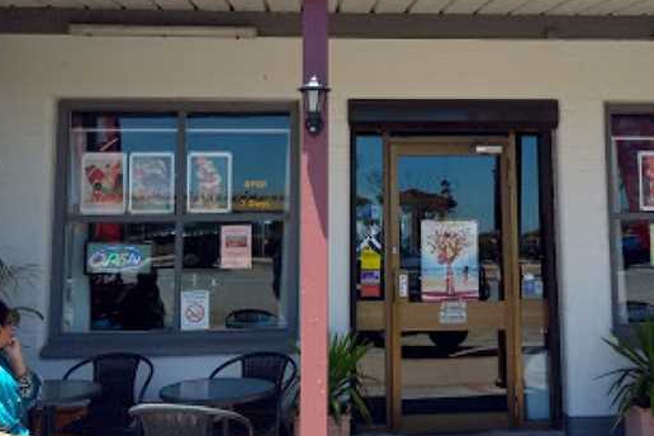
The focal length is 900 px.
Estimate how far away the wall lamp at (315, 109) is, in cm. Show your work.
Endpoints: (316, 75), (308, 133)
True size ~ 28.6 cm
Size in the image = sqrt((316 - 308)**2 + (133 - 75)**2) = 59 px
Distance = focal length * true size / size in the image = 900 * 28.6 / 59 = 436.3 cm
